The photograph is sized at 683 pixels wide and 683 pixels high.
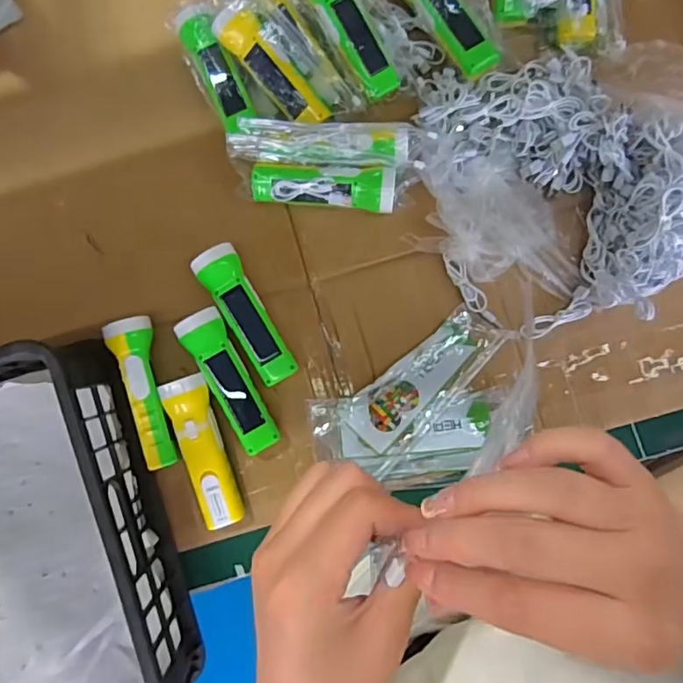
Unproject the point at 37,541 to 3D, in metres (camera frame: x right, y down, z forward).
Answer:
(-0.343, 0.222, 0.627)

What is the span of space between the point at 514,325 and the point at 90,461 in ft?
1.555

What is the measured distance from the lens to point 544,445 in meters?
0.213

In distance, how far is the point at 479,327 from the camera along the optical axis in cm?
64.0

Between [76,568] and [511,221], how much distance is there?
25.07 inches

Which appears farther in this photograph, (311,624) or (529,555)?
(311,624)

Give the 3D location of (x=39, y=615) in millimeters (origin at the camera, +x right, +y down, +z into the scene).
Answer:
(-338, 303, 627)

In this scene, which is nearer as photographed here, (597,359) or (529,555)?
(529,555)

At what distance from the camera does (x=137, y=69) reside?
0.715 metres

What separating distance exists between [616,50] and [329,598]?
704mm

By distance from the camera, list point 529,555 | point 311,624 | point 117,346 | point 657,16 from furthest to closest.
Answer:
point 657,16 > point 117,346 > point 311,624 > point 529,555

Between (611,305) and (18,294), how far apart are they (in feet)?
2.304

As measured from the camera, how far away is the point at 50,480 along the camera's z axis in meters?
0.627

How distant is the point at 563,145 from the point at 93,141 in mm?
590

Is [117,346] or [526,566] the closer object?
[526,566]

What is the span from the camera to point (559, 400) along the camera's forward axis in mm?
640

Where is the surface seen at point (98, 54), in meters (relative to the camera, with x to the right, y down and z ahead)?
(-0.327, -0.387, 0.701)

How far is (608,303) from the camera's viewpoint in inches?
24.65

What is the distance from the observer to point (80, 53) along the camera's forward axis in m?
0.697

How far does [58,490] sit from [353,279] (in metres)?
0.415

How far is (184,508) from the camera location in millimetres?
643

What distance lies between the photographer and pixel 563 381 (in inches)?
25.16

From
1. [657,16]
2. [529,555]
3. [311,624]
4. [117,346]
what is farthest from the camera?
[657,16]
